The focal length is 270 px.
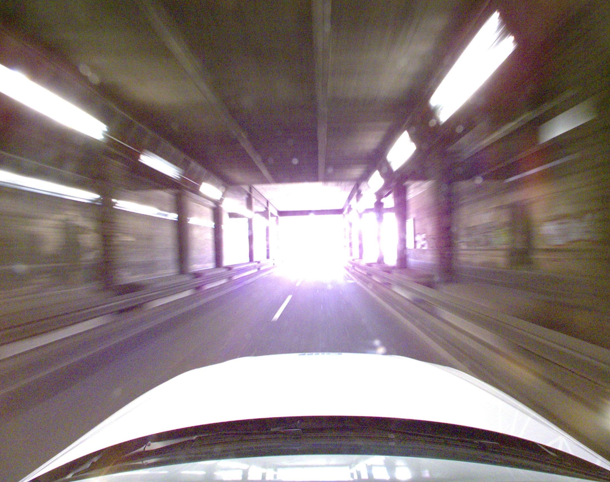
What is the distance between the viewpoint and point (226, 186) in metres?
13.5

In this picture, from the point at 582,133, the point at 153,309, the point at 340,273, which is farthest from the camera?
the point at 340,273

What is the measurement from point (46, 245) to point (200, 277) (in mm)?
6730

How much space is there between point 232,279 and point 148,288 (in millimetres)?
6792

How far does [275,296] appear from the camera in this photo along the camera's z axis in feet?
31.1

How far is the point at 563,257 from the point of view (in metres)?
9.59

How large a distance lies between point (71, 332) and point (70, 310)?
402 millimetres

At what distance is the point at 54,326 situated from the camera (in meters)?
4.59

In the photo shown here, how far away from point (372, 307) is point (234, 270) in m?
8.52

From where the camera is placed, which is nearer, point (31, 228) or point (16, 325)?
point (16, 325)

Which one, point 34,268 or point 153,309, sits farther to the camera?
point 34,268

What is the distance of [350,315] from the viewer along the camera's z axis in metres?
6.32

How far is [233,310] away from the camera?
749 cm

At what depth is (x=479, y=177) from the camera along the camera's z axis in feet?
41.9

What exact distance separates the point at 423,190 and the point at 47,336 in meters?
23.3

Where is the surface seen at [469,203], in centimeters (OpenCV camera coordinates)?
(983, -218, 1593)

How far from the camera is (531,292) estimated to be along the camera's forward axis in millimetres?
4124

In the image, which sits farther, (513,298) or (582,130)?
(513,298)

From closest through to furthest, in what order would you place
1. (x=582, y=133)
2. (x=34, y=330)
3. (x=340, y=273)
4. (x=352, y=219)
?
1. (x=582, y=133)
2. (x=34, y=330)
3. (x=340, y=273)
4. (x=352, y=219)

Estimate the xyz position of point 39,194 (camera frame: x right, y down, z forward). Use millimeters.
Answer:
(-10251, -1778, 11149)

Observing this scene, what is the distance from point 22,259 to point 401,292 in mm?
13428

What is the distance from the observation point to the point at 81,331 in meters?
5.17

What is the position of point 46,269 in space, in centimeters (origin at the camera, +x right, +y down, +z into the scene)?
(-1015, 113, 1127)
